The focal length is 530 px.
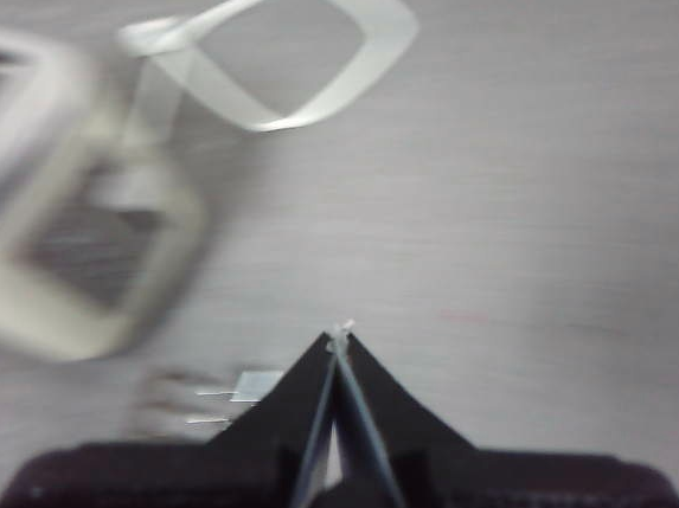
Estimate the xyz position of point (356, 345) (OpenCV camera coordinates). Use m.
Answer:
(0.004, 0.021, 0.126)

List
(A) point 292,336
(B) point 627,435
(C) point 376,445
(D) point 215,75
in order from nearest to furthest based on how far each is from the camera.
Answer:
(C) point 376,445 → (B) point 627,435 → (A) point 292,336 → (D) point 215,75

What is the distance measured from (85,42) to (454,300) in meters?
0.487

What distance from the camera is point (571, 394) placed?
13.52 inches

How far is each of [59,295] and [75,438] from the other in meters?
0.134

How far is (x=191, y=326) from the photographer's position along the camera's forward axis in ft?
1.347

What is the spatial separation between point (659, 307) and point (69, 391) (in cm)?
42.1

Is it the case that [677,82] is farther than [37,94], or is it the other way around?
[677,82]

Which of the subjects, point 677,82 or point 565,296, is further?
point 677,82

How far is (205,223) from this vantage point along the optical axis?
17.74 inches

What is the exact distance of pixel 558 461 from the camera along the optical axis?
0.193 ft

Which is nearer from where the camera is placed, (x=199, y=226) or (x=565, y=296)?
(x=565, y=296)

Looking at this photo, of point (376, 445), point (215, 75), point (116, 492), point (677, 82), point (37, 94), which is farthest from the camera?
point (215, 75)

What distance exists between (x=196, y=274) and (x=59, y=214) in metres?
0.149

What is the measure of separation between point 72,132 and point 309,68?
0.896 ft

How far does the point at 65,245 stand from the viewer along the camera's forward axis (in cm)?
30.1

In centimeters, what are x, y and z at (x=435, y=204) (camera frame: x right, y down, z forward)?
(7.6, -3.9, 41.9)

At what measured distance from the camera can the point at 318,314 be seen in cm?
39.8

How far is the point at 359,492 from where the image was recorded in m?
0.077

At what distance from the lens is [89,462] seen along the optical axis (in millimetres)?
56

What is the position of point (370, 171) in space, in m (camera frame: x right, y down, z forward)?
(0.026, -0.070, 0.444)

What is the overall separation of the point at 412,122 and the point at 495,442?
0.863 feet

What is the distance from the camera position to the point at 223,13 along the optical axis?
1.841 feet
